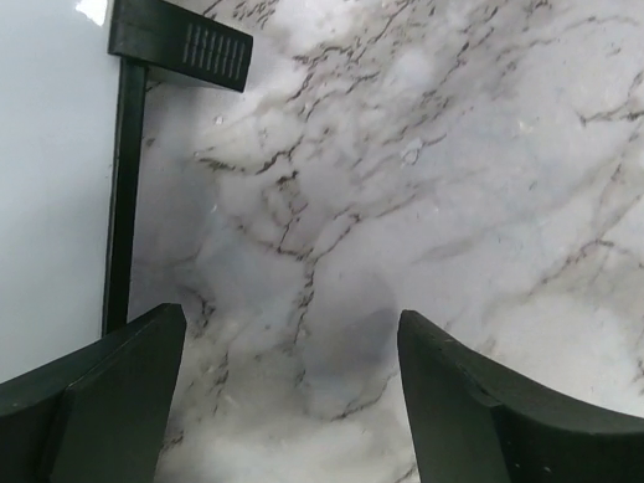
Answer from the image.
### Need the farther of the spot at pixel (478,328) and the spot at pixel (520,409) from the camera.
the spot at pixel (478,328)

### Quick sanity check: the spot at pixel (546,91) more than 5.9 centimetres out from the camera? Reply YES or NO.
YES

### From where this photo was taken, how far away is the spot at pixel (390,297), in centimeters? A rough figure will do. Don't use digits.
sixteen centimetres

### What is the depth value of the spot at pixel (547,147), in centimeters? A rough figure will do. Don't use digits.
fifteen centimetres

### I want to know how far the spot at pixel (402,255) is from the camera. Measure in centimeters. A rough figure will do. Don't use digits.
sixteen centimetres

### how far between the spot at pixel (478,328) and the spot at pixel (390,297)
Measure in centimeters. A rough figure will do. Don't use digits.
three centimetres

